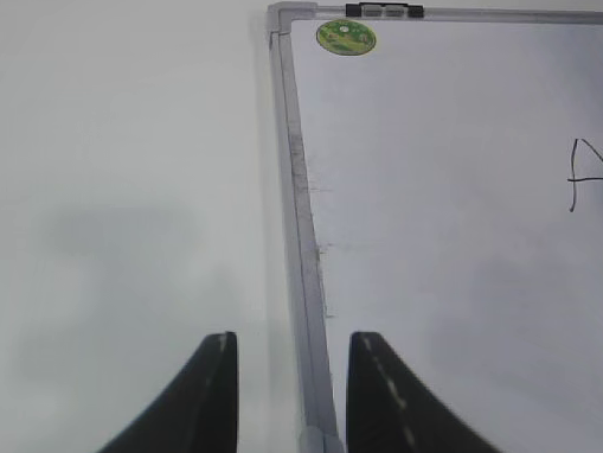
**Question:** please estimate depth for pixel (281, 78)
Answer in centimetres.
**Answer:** 50.2cm

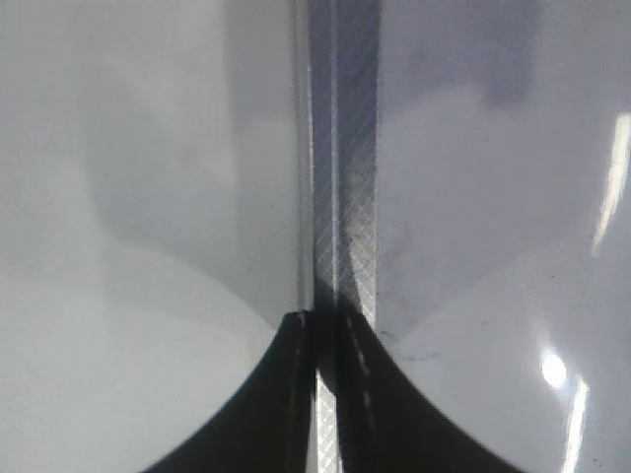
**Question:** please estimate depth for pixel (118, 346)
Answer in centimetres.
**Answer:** 12.1cm

